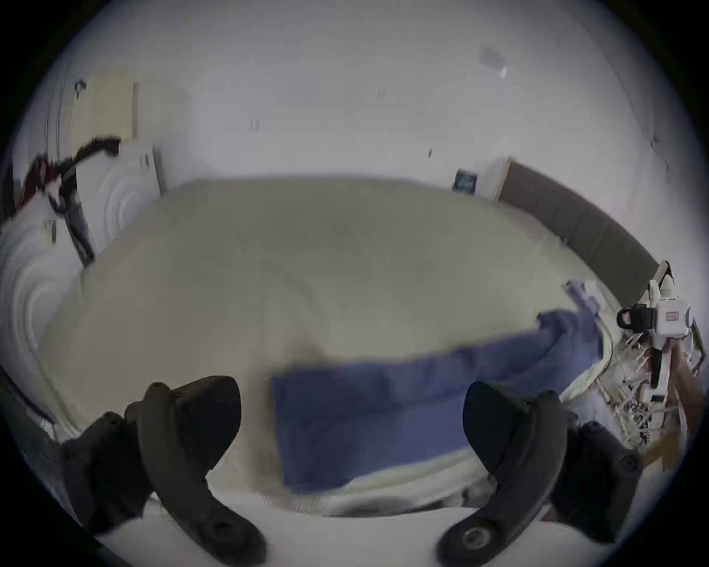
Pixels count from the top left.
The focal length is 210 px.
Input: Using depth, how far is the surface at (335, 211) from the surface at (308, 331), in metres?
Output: ~0.407 metres
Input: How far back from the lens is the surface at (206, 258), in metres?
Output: ~0.361 metres
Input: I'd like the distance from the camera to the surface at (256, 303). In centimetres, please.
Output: ~29.7 centimetres
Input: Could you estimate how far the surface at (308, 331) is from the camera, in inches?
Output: ~10.8 inches
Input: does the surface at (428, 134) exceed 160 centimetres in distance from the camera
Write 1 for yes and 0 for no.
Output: 0
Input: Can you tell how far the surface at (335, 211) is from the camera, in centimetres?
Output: ~57.7 centimetres
